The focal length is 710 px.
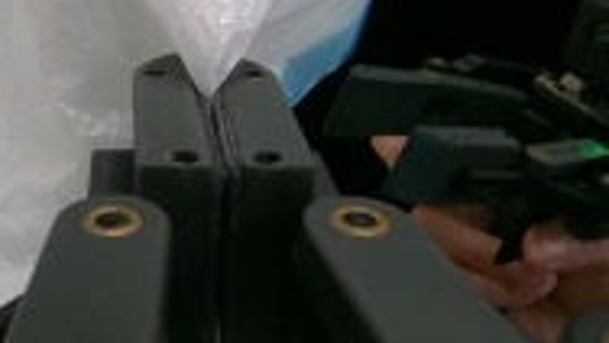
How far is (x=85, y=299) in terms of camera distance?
2.46 inches

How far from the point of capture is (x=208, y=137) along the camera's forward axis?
0.095 meters

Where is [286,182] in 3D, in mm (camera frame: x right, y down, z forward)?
(-2, 1, 88)

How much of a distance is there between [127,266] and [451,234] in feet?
0.827

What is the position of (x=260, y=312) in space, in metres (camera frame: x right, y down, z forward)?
(-0.006, 0.018, 0.092)

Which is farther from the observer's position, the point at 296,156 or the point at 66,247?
the point at 296,156

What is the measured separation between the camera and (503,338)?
0.064 meters

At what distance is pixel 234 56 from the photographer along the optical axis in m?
0.114

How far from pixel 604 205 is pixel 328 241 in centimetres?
20.3

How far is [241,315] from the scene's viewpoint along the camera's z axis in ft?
0.302

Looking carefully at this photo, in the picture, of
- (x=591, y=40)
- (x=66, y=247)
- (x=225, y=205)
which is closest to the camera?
(x=66, y=247)

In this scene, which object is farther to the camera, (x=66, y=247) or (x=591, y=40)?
(x=591, y=40)

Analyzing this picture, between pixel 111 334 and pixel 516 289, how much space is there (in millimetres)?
268

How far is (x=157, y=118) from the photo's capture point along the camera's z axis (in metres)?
0.097

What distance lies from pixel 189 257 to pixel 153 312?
2.6cm

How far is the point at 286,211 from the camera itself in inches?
3.48

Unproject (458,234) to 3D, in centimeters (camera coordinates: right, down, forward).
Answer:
(6.0, 2.5, 30.7)

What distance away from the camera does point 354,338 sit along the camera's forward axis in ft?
0.218

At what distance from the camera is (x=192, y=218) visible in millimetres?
87

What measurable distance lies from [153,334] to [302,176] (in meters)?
0.033

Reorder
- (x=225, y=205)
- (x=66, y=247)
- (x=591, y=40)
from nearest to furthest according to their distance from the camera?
(x=66, y=247), (x=225, y=205), (x=591, y=40)

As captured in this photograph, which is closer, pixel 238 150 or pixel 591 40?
pixel 238 150
